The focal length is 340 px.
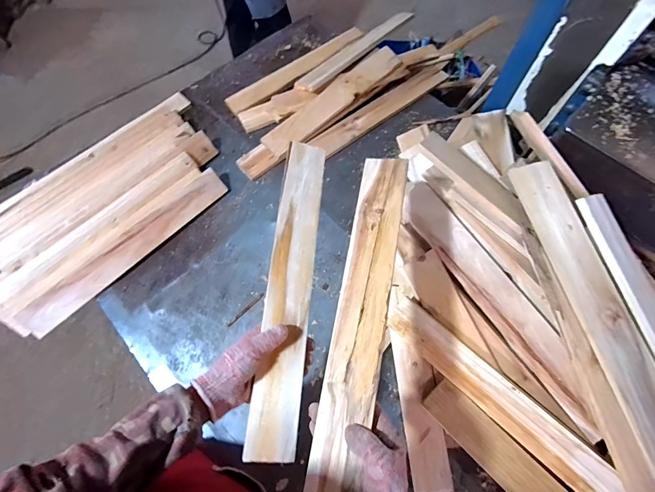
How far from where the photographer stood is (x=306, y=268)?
0.550 m

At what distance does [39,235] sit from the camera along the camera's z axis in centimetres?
74.7

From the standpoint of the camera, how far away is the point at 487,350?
0.598 m

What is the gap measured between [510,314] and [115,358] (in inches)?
54.17

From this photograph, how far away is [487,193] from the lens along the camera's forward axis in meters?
0.622

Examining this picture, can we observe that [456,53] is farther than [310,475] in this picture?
Yes

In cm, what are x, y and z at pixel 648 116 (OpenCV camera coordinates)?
(56.8, -22.8, 60.2)

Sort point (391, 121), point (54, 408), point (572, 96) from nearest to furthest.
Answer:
point (572, 96), point (391, 121), point (54, 408)

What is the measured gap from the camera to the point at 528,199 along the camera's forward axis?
58.4 centimetres

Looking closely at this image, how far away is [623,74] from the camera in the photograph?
2.112ft

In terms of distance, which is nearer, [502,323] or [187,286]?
[502,323]

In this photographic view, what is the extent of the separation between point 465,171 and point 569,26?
334mm

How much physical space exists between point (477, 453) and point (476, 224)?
39.7cm

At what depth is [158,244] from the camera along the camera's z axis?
0.788 meters

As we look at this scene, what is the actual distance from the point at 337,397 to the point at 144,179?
2.268 feet

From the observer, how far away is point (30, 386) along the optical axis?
1.295 metres

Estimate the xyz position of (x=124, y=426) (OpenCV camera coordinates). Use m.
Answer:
(-0.237, 0.210, 0.396)

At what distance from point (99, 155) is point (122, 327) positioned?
436 mm

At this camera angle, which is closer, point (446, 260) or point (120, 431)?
point (120, 431)

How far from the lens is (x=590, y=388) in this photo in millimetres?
508

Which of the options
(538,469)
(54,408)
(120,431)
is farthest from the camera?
(54,408)

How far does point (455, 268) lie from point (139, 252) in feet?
2.222

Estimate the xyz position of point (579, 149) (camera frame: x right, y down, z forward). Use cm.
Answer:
(44.4, -17.1, 60.0)
